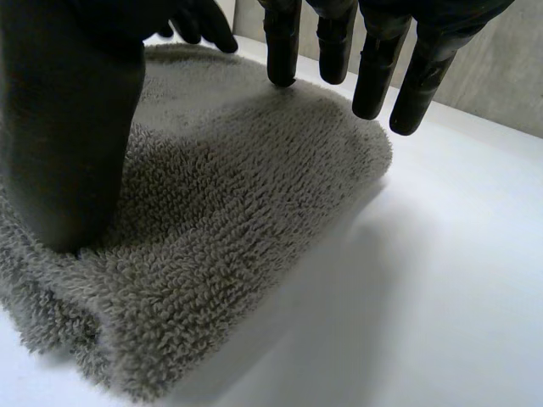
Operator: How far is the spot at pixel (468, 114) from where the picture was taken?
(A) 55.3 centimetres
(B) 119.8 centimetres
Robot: A
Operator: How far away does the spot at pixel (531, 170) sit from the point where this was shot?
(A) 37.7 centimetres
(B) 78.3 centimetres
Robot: A
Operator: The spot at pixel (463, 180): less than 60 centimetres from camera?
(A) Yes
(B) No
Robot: A
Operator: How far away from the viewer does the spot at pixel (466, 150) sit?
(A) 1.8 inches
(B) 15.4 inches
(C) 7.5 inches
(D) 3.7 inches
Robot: B
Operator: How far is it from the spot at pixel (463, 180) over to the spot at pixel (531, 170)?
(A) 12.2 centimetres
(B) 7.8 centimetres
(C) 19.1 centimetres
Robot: A
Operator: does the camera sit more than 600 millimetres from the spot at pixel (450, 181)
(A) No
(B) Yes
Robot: A
